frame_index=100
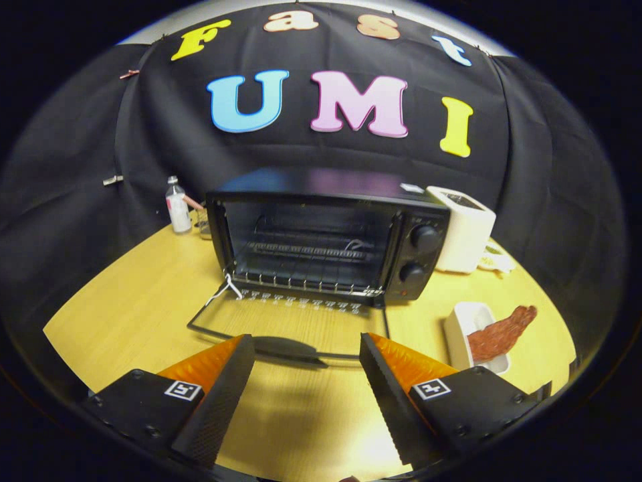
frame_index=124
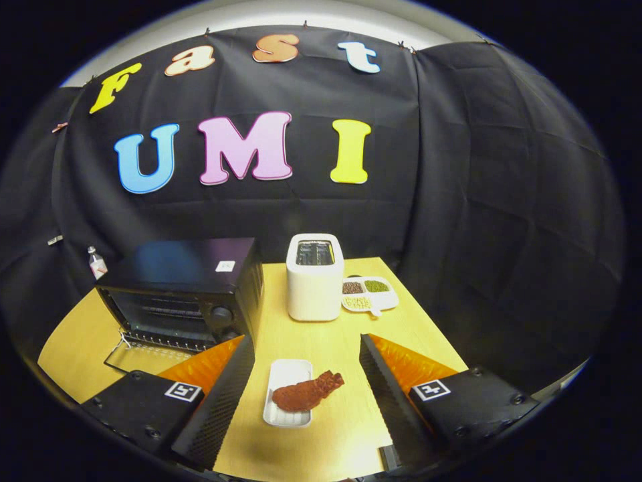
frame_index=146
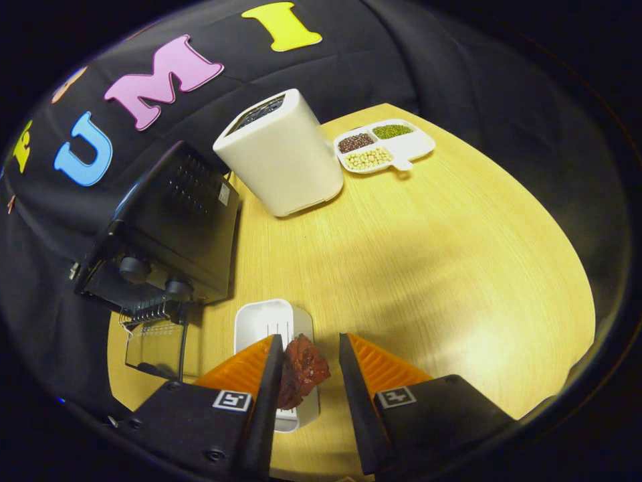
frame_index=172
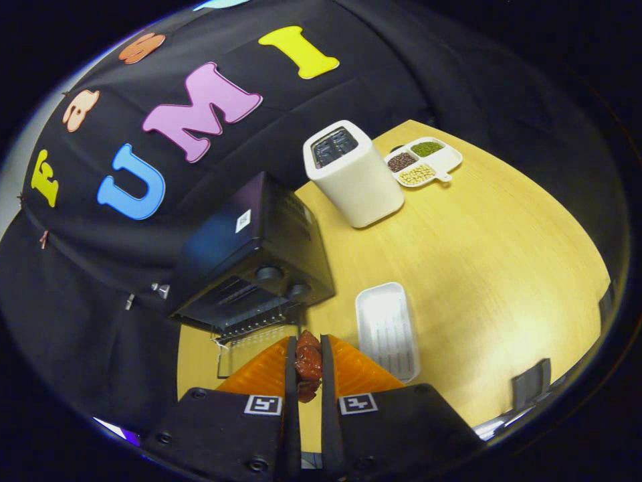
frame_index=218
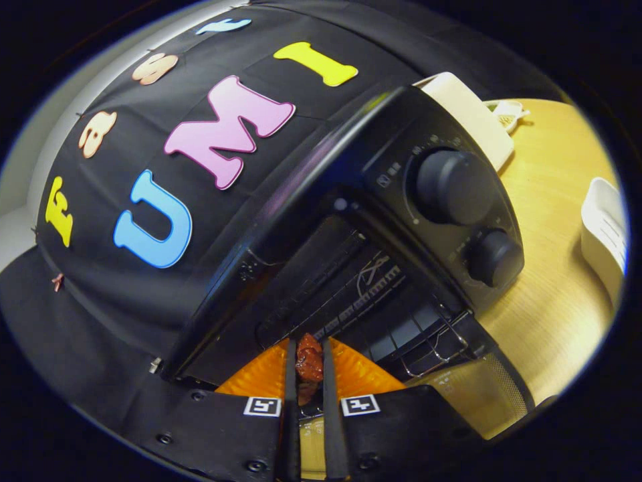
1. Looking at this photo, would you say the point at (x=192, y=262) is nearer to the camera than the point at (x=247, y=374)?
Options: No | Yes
No
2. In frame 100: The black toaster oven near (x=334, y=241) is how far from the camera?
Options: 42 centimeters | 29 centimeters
42 centimeters
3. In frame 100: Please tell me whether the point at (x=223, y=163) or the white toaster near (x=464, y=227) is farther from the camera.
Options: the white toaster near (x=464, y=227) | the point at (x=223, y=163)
the point at (x=223, y=163)
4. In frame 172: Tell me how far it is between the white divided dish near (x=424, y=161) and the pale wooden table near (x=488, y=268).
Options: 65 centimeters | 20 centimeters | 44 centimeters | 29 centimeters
29 centimeters
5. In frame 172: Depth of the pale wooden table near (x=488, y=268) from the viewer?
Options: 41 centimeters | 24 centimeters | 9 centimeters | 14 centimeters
24 centimeters
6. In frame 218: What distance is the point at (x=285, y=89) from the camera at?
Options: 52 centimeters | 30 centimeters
52 centimeters
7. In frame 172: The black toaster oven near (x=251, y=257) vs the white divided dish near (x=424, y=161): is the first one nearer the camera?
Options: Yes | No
Yes
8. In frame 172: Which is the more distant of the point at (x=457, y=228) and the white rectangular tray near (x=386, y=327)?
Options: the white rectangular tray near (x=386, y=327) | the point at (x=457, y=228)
the point at (x=457, y=228)
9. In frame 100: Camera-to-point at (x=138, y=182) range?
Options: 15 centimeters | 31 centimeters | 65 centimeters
65 centimeters
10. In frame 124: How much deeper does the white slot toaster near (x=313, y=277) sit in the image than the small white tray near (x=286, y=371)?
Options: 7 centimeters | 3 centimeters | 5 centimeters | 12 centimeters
12 centimeters
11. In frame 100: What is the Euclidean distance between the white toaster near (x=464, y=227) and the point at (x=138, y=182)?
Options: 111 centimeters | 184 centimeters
111 centimeters
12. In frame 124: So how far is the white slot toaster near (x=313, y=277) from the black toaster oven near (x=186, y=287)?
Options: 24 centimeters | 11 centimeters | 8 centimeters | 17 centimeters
24 centimeters
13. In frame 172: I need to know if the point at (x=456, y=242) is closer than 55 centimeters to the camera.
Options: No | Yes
Yes
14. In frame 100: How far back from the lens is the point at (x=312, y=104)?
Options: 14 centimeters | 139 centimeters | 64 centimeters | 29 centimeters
64 centimeters
